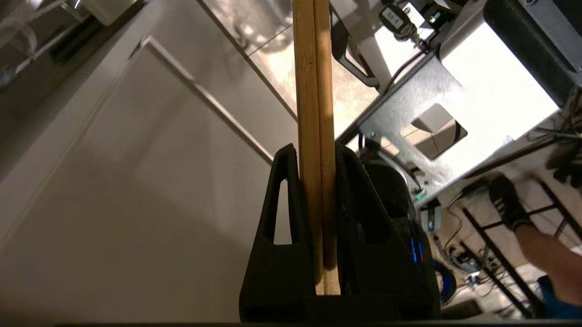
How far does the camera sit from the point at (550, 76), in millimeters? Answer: Estimated at 293 mm.
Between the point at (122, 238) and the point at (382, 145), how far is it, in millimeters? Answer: roughly 291 mm
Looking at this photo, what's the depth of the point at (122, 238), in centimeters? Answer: Roughly 22.5 cm from the viewpoint.
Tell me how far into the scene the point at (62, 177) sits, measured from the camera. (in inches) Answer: It's about 8.5 in away.
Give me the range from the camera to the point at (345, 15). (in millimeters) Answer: The camera is 587 mm from the point at (345, 15).
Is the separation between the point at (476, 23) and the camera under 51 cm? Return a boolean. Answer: True
